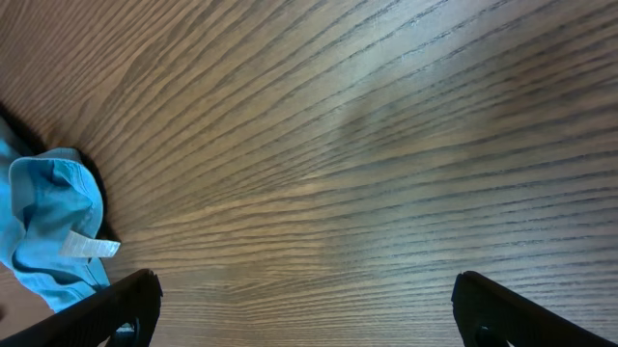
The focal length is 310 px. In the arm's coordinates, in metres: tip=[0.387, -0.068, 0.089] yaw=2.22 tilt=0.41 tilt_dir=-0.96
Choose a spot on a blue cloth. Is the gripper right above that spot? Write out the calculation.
Blue cloth: at (50, 194)
Where the gripper would land: (375, 171)
Error right in the picture ≈ -0.308 m
Error up in the picture ≈ -0.074 m
Picture right, in the arm's axes = (cos(yaw), sin(yaw)) = (cos(2.22), sin(2.22)) = (-0.605, 0.797)
Picture up, in the arm's axes = (-sin(yaw), cos(yaw)) = (-0.797, -0.605)
Move = error right × picture right + error up × picture up = -0.308 × (-0.605, 0.797) + (-0.074) × (-0.797, -0.605) = (0.245, -0.201) m
Goal = tip + move = (0.387, -0.068) + (0.245, -0.201) = (0.632, -0.269) m
Length of the move = √(0.245² + (-0.201)²) = 0.317 m
Lined up (within 0.02 m)? 0.317 ≥ 0.02, so no
